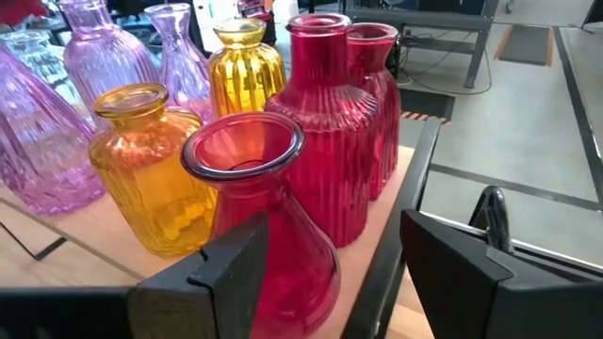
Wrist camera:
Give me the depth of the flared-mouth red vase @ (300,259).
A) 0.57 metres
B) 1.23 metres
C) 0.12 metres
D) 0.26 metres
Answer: C
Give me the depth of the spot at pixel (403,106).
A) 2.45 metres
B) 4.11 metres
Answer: A
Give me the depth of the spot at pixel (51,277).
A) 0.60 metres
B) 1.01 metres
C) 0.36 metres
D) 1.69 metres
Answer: C
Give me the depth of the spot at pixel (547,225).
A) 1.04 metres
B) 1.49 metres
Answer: B
